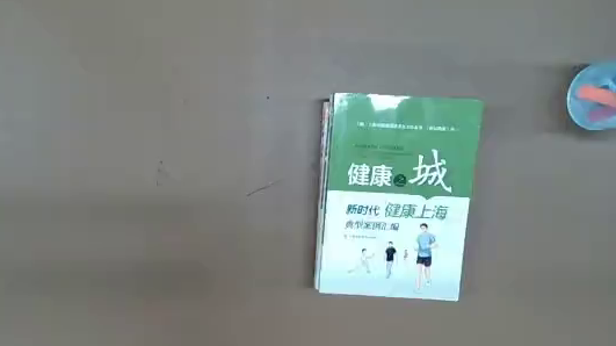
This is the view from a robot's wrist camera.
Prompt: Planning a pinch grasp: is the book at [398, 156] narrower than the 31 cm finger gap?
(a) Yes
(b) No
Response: a

